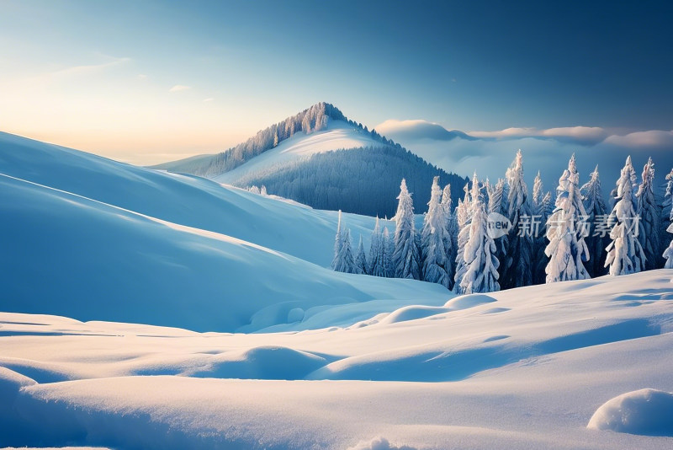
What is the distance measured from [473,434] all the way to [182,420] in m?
2.10

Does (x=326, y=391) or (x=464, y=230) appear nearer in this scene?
(x=326, y=391)

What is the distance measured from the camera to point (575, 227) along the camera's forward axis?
100ft

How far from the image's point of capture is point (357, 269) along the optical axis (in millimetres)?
42844

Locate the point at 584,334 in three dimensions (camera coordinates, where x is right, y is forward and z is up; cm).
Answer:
(312, 478, -137)

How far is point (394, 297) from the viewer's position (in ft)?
75.7

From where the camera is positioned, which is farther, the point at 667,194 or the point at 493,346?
the point at 667,194

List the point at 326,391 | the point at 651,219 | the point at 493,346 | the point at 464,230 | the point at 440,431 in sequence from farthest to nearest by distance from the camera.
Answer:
the point at 651,219 → the point at 464,230 → the point at 493,346 → the point at 326,391 → the point at 440,431

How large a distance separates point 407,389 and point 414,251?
1524 inches

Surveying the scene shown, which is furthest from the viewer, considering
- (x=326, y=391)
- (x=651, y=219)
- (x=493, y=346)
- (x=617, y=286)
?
(x=651, y=219)

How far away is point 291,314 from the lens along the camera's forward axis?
50.0ft

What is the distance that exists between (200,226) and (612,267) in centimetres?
3518

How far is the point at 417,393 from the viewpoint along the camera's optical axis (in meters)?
3.38

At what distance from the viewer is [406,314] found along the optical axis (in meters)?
8.91

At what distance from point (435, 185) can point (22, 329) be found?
113ft

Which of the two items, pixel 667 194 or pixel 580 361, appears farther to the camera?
pixel 667 194

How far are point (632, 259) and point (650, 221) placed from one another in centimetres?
1048

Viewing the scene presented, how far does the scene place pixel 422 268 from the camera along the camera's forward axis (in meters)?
41.8

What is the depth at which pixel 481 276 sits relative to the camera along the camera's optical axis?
28.7 m

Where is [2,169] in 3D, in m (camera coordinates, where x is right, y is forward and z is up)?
(-20.30, 23.02, 3.34)

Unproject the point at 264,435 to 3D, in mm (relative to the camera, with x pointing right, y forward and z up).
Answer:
(-502, 2645, -1464)

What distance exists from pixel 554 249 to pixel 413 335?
26781mm

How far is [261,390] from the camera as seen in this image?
349 centimetres
